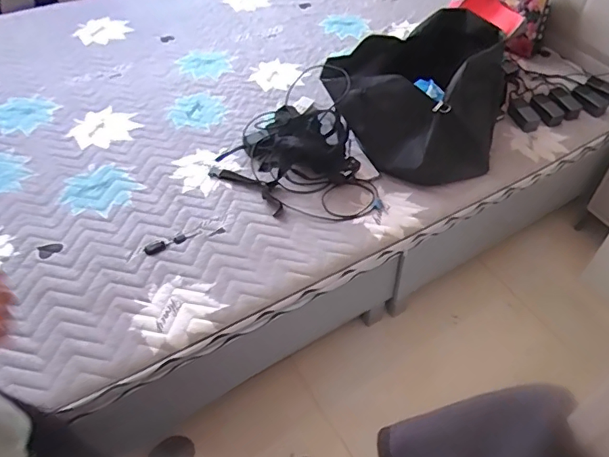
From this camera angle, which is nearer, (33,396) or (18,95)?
(33,396)

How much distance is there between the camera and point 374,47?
1.570 metres

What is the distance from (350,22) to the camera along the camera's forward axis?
84.65 inches

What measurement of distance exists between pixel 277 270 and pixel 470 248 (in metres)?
0.675

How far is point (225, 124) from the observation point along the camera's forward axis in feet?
5.452

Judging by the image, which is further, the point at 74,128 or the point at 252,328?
the point at 74,128

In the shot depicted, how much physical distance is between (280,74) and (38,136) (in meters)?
0.817

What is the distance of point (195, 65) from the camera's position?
1.927 meters

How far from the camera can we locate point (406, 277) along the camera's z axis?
1.429 m

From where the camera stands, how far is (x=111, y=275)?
1264 mm

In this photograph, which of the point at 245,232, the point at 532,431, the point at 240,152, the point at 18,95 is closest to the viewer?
the point at 532,431

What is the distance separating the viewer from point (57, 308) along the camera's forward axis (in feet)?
3.903

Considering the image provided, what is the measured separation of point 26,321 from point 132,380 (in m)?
0.289

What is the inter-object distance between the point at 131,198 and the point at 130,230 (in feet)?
0.378

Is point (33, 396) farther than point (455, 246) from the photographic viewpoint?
No

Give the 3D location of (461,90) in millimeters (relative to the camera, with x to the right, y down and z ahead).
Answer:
(477, -415, 1449)

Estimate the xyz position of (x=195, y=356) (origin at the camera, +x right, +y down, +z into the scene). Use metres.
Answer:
(-0.246, 0.296, 1.140)

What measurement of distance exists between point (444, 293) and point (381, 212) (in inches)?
21.33

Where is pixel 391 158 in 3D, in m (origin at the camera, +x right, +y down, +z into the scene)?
(0.264, -0.210, 1.456)

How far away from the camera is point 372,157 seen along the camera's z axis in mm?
1495

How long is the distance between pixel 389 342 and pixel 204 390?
0.672 meters

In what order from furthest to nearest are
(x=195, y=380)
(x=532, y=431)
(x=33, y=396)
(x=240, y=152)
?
(x=240, y=152), (x=195, y=380), (x=33, y=396), (x=532, y=431)

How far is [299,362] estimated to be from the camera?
5.085ft
